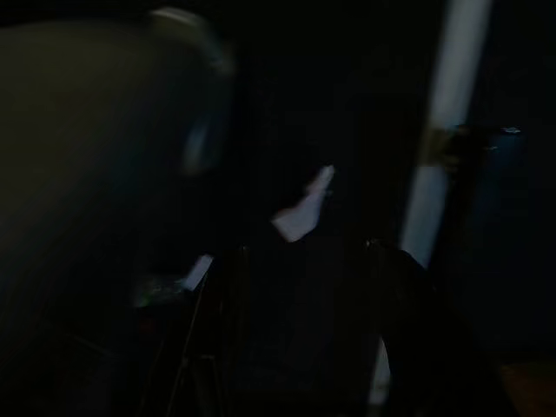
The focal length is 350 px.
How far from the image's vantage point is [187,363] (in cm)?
6.6
